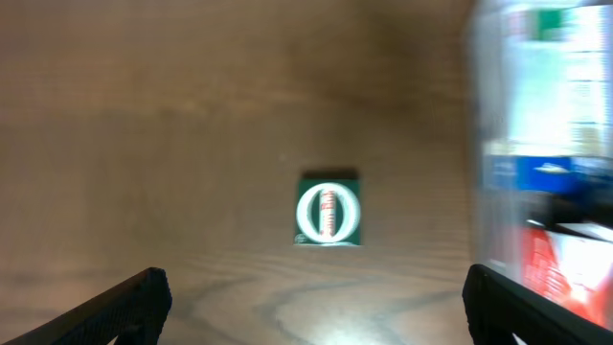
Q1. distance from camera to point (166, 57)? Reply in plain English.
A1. It's 37.0 cm away.

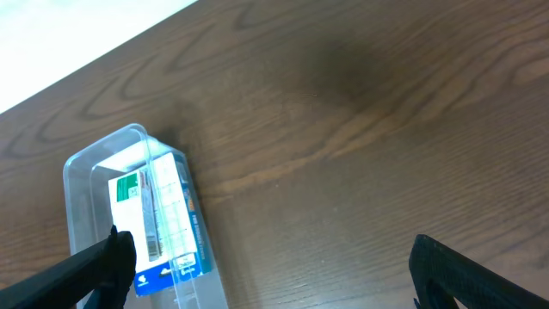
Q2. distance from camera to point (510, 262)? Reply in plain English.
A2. It's 28.1 cm away.

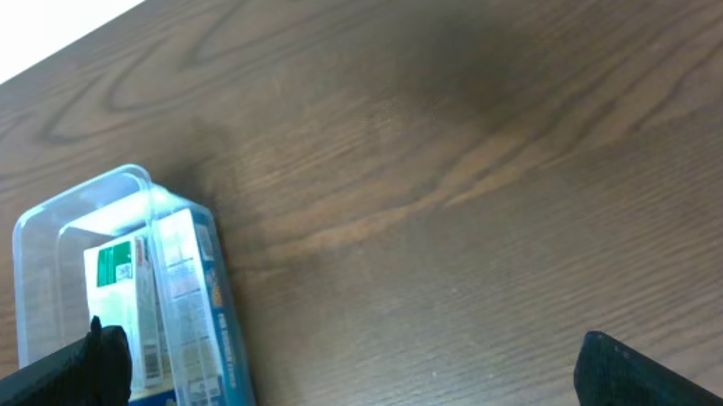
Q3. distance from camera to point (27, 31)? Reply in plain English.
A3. It's 49.4 cm away.

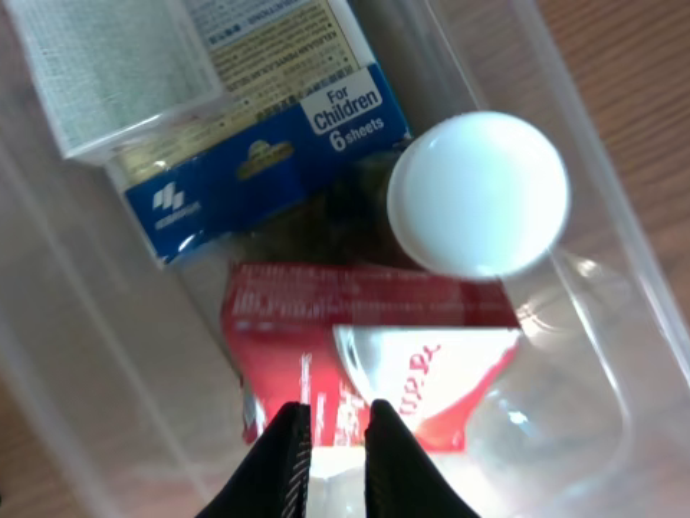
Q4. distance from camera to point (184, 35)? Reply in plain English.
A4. It's 12.8 cm away.

